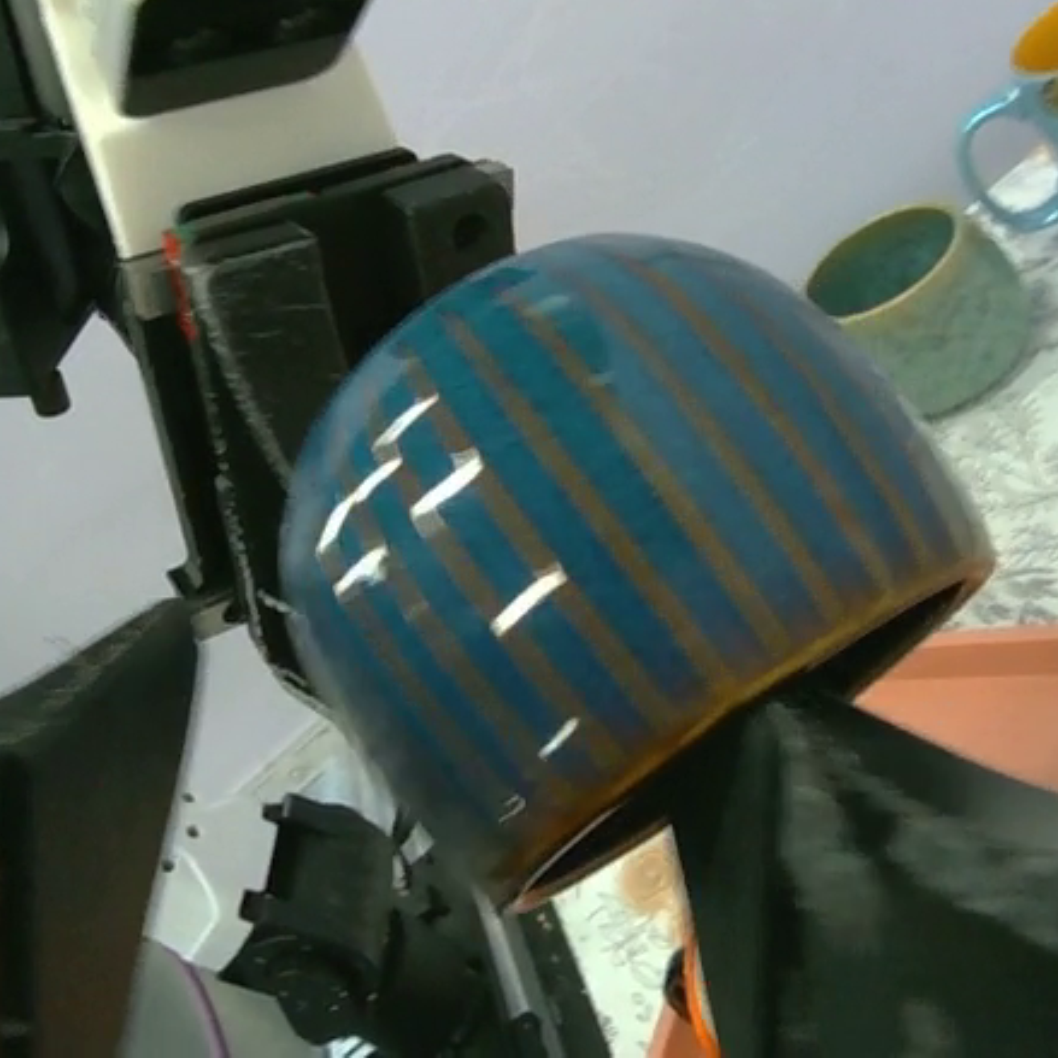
Operator: Jaw opening for the mug located at column 622, row 553, in cm?
Robot: 7.1 cm
Operator: How far away does the mug located at column 622, row 553 sit from the point where this was shot, in cm?
Robot: 10.3 cm
Operator: What's the range from the camera to the teal cup located at column 921, row 300, in cm?
Robot: 52.2 cm
